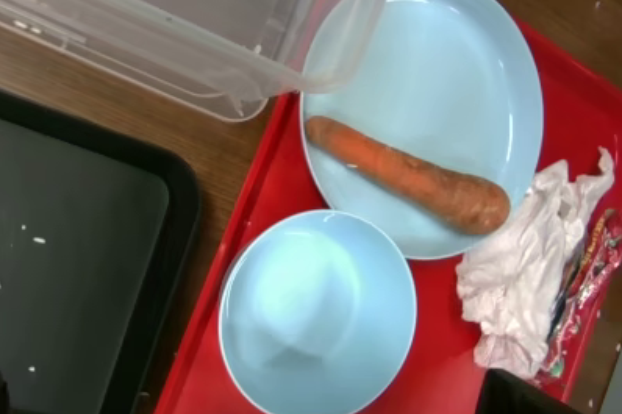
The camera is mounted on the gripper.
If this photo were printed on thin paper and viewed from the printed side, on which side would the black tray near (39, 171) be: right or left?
left
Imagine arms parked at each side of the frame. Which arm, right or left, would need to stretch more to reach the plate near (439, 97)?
left
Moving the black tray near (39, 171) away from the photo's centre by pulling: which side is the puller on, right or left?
left
